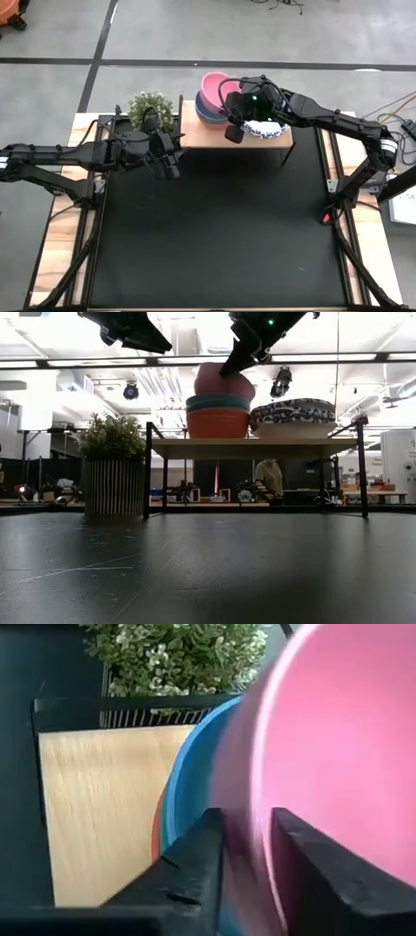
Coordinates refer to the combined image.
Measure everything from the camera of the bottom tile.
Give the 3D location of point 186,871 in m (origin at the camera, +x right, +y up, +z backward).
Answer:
(-0.004, -0.016, -0.070)

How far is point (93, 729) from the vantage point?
0.956ft

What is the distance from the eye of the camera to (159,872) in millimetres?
70

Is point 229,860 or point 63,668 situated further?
point 63,668

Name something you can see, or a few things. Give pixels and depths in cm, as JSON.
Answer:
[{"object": "pink bowl", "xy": [398, 755], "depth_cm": 16.6}]

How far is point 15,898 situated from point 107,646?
0.244 meters

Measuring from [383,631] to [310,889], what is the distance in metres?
0.105

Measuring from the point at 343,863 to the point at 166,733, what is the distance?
0.251 m

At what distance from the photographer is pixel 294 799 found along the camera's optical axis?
15.0 centimetres

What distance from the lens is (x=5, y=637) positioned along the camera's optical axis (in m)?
0.520

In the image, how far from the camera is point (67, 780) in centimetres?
26.6

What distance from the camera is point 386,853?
0.543ft

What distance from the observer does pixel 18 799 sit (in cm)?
41.5

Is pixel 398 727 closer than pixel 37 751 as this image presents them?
Yes

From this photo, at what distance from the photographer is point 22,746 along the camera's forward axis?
1.471ft

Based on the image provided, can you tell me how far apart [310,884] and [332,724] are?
9.7 centimetres

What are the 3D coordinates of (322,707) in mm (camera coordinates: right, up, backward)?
(44, 28, -149)

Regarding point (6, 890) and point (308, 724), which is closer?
point (308, 724)
